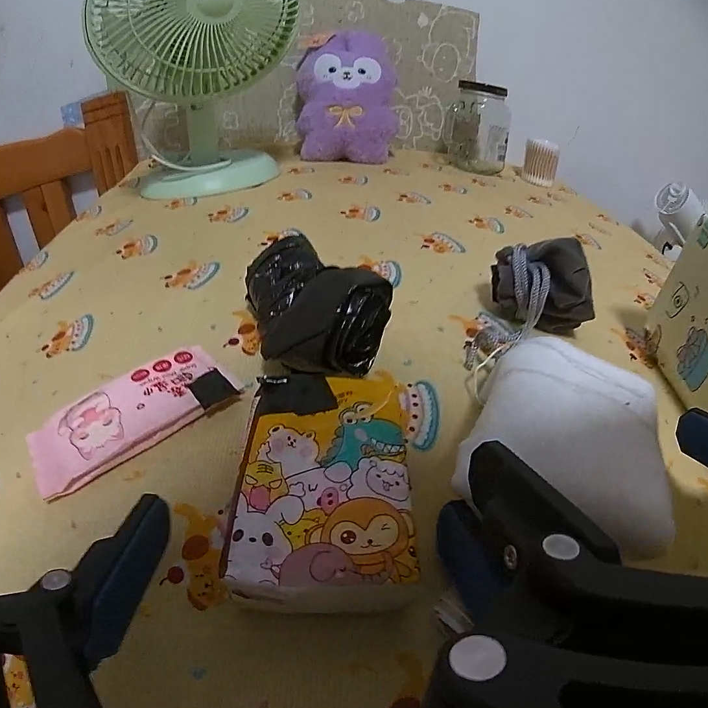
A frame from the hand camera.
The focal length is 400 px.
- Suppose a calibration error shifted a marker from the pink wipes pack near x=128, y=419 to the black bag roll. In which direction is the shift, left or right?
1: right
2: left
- 1
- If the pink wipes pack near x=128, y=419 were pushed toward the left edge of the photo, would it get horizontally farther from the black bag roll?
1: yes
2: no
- 1
